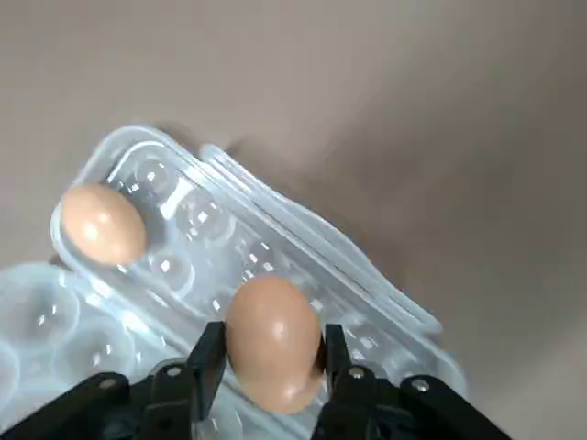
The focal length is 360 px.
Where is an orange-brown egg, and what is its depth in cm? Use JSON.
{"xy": [272, 342], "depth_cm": 13.1}
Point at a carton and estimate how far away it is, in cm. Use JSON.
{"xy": [184, 221], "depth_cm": 25.4}
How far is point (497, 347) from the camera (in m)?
0.271
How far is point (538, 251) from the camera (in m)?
0.261
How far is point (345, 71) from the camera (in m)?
0.245
